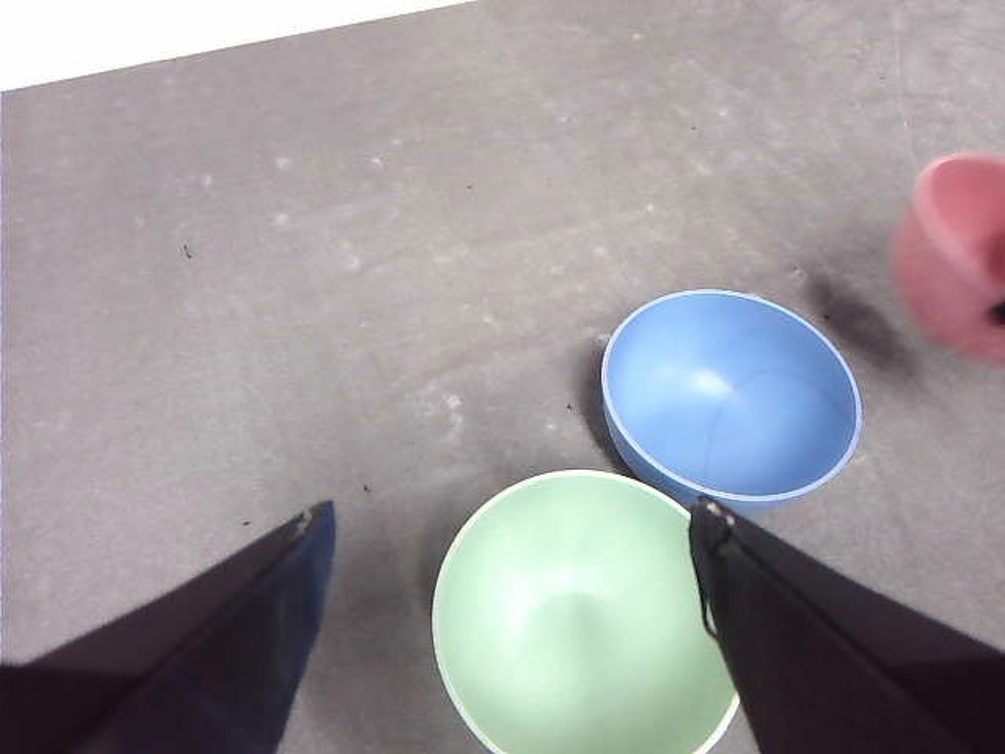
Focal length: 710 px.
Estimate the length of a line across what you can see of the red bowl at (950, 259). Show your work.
True span ≈ 12.1 cm
Opposite edges: (948, 156), (948, 344)
Span in pixels = 344 − 156 = 188 px
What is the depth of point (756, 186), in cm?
62.1
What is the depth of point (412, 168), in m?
0.63
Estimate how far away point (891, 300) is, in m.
0.55
